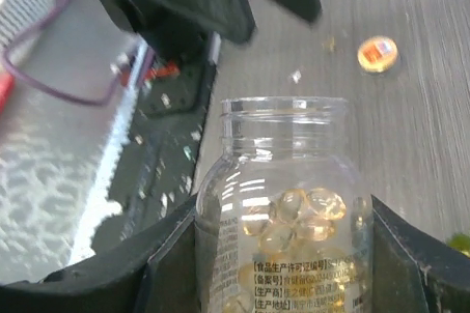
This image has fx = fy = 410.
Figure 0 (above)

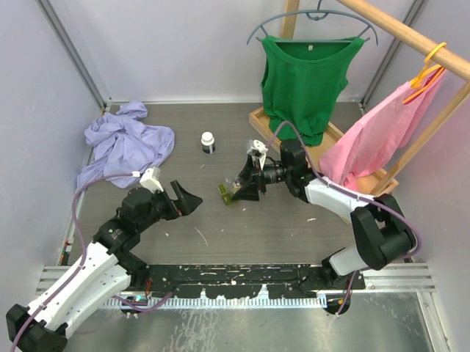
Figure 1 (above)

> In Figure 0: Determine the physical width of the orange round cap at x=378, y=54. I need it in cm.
3.8 cm.
